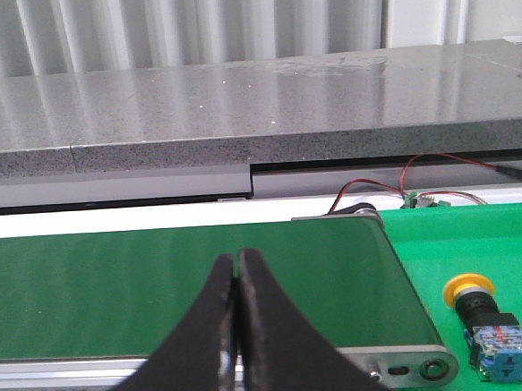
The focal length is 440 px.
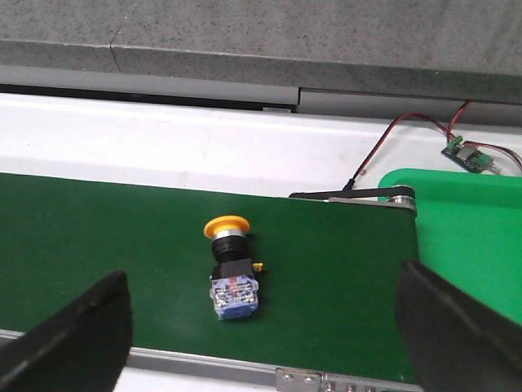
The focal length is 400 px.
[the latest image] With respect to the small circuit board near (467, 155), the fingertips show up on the left side of the frame.
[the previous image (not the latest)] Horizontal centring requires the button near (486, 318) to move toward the left.
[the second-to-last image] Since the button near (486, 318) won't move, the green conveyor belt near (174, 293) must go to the right in the image to meet it.
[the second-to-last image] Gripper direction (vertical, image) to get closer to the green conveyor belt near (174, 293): down.
